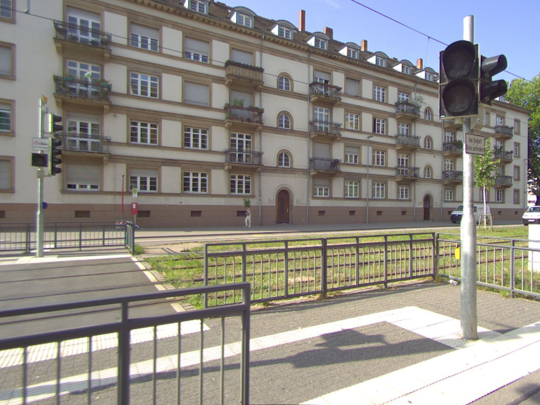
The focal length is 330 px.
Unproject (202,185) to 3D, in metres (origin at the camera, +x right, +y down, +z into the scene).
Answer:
(-6.13, -1.52, 30.50)

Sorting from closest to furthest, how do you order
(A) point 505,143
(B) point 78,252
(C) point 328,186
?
(B) point 78,252 < (C) point 328,186 < (A) point 505,143

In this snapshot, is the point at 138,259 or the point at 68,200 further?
the point at 68,200

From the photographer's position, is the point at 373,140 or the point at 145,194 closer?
the point at 145,194

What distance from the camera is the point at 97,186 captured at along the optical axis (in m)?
22.1

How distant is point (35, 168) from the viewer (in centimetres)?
2039

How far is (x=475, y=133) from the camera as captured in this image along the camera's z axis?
381cm

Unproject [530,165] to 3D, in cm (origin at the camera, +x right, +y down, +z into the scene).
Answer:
(4209, -569, 5231)

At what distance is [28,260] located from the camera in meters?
8.67

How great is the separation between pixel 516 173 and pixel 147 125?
4920 centimetres

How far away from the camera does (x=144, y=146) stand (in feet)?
76.1

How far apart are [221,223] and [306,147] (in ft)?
33.3

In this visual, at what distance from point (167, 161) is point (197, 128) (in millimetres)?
3432

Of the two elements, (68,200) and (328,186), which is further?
(328,186)

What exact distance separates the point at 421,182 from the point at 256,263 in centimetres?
3299

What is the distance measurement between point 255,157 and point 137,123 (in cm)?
900

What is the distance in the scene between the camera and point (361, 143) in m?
32.5

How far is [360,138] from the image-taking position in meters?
32.3

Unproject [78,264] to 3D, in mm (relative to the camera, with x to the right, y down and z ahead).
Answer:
(-4624, 1449, 8198)

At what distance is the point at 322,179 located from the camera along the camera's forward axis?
30.5 meters

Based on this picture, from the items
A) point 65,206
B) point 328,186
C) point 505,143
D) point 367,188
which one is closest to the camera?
point 65,206

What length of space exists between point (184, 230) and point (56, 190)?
8.50 m

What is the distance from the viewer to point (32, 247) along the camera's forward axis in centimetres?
1103
